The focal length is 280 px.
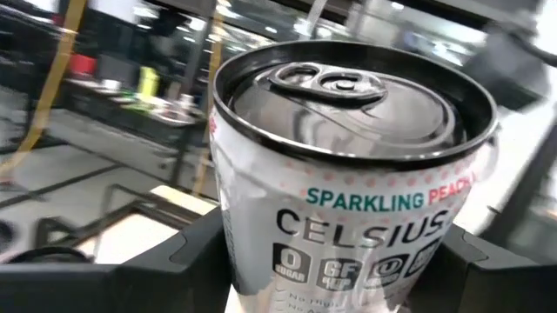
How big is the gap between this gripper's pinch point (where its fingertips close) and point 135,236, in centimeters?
58.0

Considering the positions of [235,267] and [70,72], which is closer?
[235,267]

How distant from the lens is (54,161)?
2.53 meters

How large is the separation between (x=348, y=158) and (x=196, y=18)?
10.415 feet

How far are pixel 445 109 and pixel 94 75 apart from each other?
3.01 m

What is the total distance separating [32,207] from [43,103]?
0.82 m

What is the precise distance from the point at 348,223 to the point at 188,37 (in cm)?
310.5

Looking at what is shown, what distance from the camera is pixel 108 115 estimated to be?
343.5 centimetres

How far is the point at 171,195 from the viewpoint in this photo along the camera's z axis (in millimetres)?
781

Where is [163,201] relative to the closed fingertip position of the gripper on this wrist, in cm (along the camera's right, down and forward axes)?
(-31.8, 9.1, 62.3)

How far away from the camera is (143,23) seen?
9.099 feet

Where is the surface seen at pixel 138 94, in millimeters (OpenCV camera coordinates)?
(-1154, -527, 2270)

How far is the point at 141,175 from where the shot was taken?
287.7 centimetres

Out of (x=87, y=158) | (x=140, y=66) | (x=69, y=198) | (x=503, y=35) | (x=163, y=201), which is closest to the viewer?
(x=503, y=35)

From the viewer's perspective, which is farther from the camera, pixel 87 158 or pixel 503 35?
pixel 87 158

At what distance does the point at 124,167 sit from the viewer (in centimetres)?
289.6

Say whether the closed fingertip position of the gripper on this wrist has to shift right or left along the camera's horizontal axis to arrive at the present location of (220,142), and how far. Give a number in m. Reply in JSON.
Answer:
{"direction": "left", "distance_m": 0.022}

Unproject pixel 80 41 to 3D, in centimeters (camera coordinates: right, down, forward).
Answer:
(-194.6, -114.6, 270.1)

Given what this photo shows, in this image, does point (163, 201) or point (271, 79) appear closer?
point (271, 79)

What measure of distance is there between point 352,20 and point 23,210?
3022 mm

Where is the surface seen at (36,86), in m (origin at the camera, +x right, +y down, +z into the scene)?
(-1.825, -0.545, 2.082)

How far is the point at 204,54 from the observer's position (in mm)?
2787

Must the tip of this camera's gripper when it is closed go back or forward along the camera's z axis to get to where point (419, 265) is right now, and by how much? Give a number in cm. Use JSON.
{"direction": "back", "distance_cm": 4.6}

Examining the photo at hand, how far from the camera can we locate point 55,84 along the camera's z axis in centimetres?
211.3

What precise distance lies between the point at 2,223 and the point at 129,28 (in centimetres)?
306.2

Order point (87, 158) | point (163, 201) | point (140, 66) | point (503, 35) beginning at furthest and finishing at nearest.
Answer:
point (87, 158) → point (140, 66) → point (163, 201) → point (503, 35)

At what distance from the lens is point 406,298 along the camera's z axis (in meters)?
0.08
